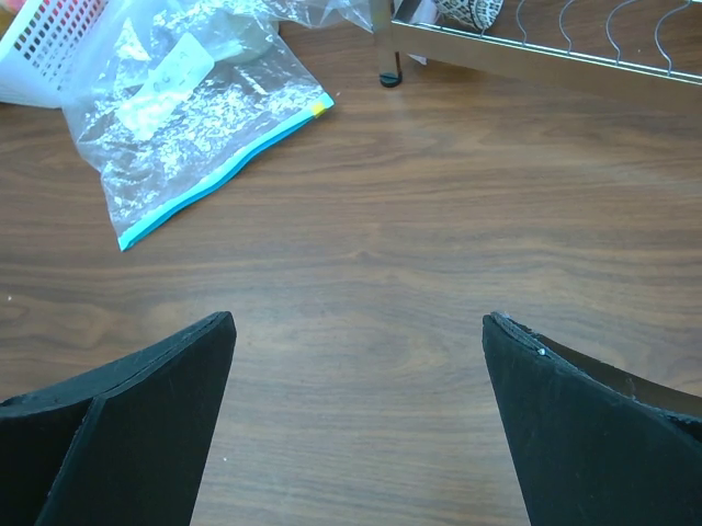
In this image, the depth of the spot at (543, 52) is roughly 32.5 centimetres.
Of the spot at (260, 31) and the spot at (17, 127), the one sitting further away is the spot at (17, 127).
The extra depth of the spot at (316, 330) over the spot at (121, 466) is 29.5 centimetres.
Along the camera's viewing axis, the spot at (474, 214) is 37.5 centimetres out.
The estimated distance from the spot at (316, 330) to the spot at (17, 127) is 49.5 centimetres.
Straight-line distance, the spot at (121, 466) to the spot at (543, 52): 36.7 centimetres.
